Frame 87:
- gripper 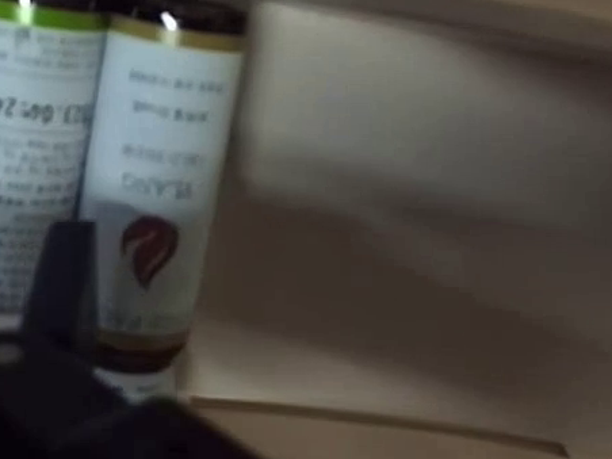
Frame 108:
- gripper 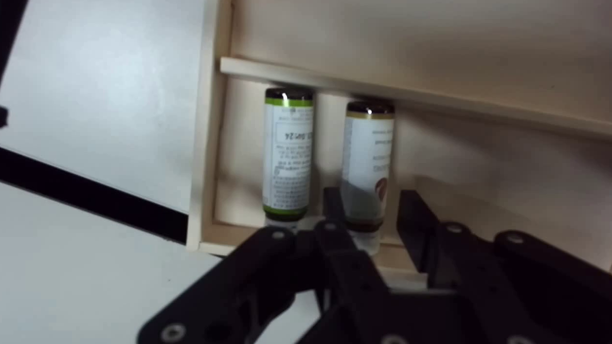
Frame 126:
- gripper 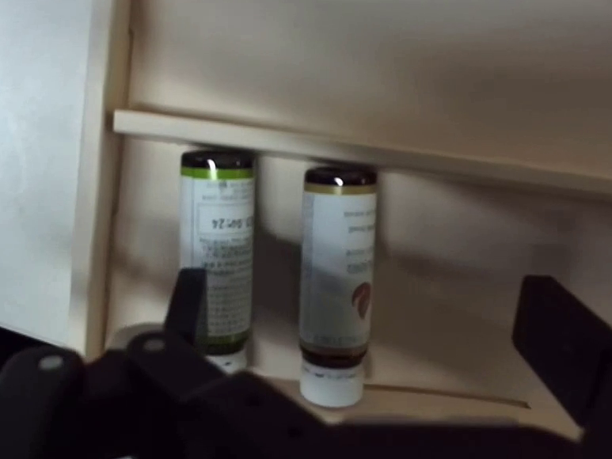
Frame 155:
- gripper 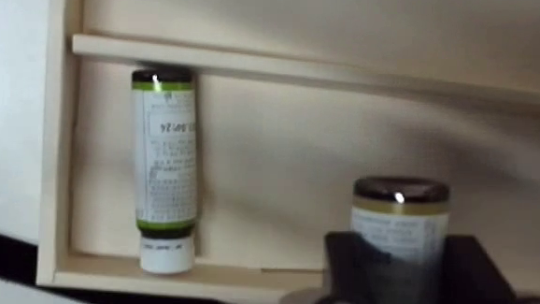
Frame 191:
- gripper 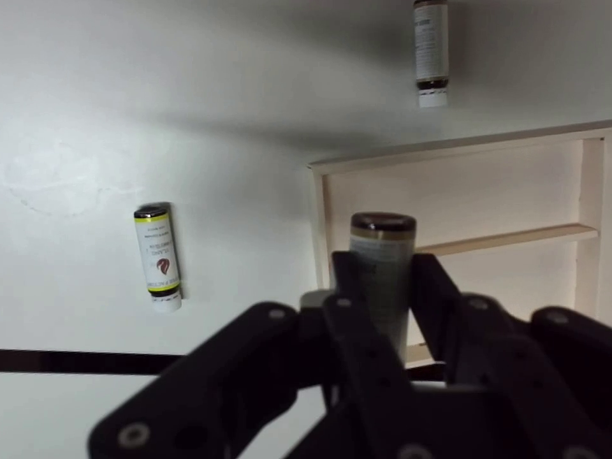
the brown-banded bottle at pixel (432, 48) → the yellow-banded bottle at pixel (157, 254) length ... 25.5 cm
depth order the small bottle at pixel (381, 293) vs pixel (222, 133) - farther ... Pixel (222, 133)
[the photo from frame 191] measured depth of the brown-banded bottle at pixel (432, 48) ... 35.2 cm
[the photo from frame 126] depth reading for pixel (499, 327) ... 22.6 cm
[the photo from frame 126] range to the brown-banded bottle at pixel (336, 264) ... 18.6 cm
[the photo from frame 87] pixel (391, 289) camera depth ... 20.7 cm
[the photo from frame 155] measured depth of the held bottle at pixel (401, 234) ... 15.7 cm
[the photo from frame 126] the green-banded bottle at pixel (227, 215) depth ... 18.0 cm
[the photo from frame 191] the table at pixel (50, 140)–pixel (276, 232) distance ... 17.6 cm
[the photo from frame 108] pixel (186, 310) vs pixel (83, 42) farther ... Pixel (83, 42)
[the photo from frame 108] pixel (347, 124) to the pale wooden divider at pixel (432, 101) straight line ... 4.4 cm
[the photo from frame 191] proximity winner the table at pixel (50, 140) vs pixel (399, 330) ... Pixel (399, 330)
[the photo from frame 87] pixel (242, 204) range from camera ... 19.4 cm
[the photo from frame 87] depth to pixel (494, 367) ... 21.7 cm
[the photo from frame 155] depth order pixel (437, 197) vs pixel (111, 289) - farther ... Pixel (111, 289)
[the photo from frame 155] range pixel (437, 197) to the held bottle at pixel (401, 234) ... 1.3 cm
